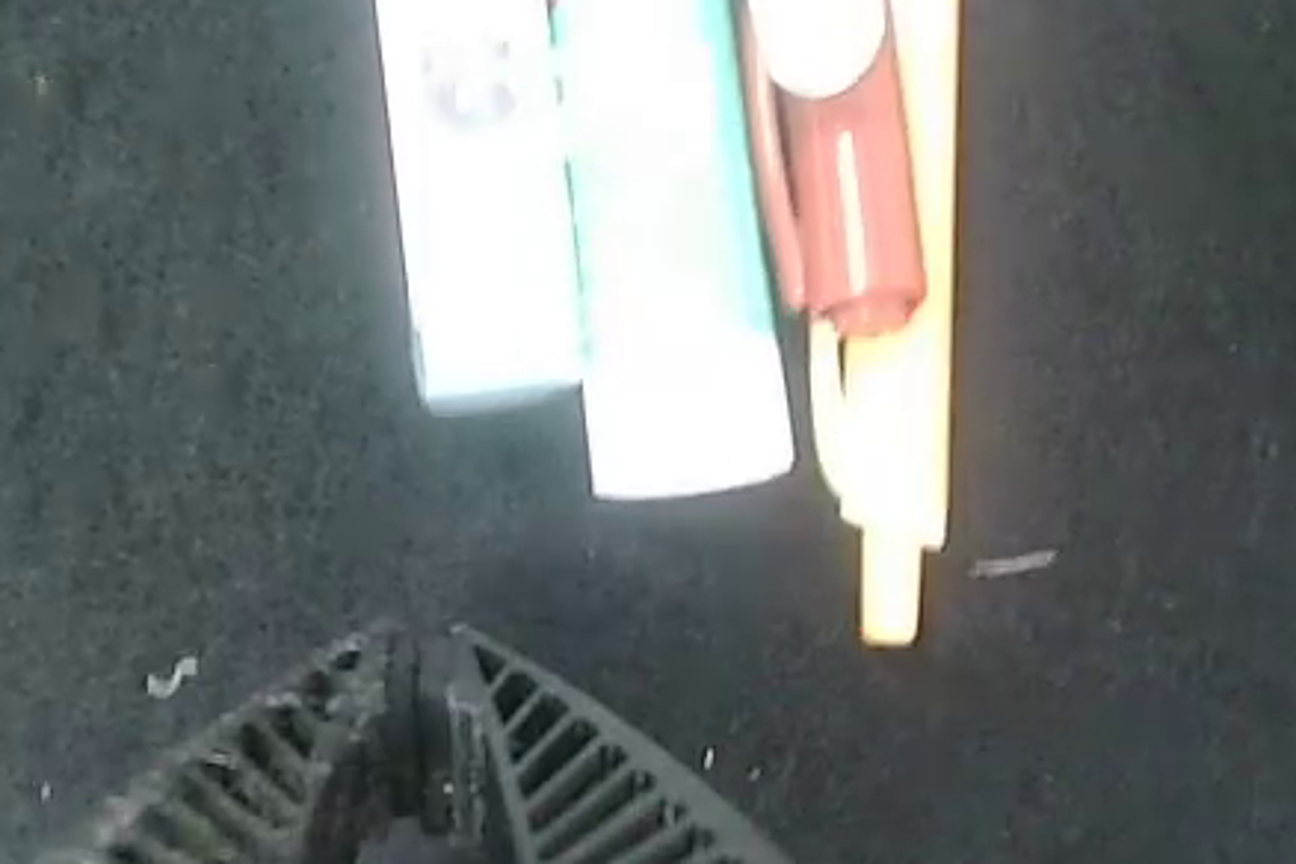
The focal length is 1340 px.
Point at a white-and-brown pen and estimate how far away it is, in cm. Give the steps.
Position in the image: (835, 128)
Edges: (747, 73), (897, 55)
Size in the image = sqrt((897 - 747)^2 + (73 - 55)^2) = 151 px
True size: about 1.5 cm
Distance = focal length * true size / size in the image = 1340 * 1.5 / 151 = 13.3 cm
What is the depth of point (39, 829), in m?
0.139
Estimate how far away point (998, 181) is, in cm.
15.0
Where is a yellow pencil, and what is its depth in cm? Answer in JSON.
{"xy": [900, 427], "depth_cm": 14.4}
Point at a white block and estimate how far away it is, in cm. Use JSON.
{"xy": [463, 96], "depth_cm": 13.6}
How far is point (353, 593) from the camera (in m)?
0.143
